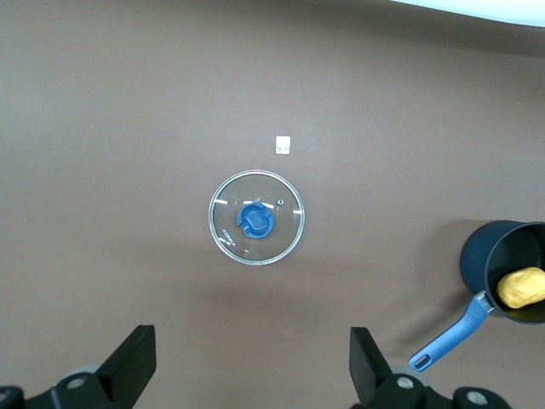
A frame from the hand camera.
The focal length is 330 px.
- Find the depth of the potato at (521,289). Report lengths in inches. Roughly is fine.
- Around 22 inches.
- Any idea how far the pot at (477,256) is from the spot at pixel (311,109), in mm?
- Around 382 millimeters.
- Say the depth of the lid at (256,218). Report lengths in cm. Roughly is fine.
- Around 55 centimeters.
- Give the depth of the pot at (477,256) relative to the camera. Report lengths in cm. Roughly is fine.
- Around 56 centimeters.
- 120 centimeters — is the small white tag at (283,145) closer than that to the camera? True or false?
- True.
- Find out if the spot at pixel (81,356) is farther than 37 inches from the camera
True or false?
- False.
